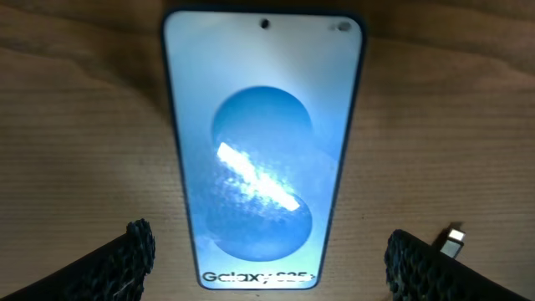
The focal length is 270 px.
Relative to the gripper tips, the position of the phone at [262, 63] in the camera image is higher.
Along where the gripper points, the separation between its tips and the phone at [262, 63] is 1.3 in.
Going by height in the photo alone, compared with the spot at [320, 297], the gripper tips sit higher.
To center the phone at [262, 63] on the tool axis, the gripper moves 0.1 in left and 2.2 in up.
